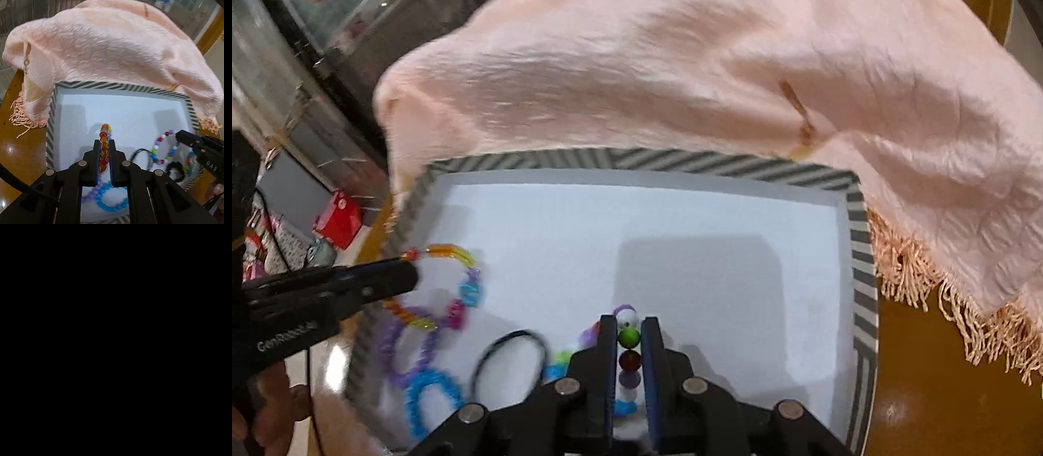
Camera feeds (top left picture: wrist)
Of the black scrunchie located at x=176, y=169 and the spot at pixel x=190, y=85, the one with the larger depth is the spot at pixel x=190, y=85.
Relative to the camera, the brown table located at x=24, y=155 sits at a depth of 12 cm.
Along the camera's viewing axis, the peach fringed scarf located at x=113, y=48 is 15 cm out.
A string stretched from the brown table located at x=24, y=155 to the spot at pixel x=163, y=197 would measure 20 cm.
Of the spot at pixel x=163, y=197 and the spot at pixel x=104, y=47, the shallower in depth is the spot at pixel x=163, y=197.
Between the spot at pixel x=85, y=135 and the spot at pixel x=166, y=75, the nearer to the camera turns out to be the spot at pixel x=85, y=135.
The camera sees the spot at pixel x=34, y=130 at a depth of 15 cm.
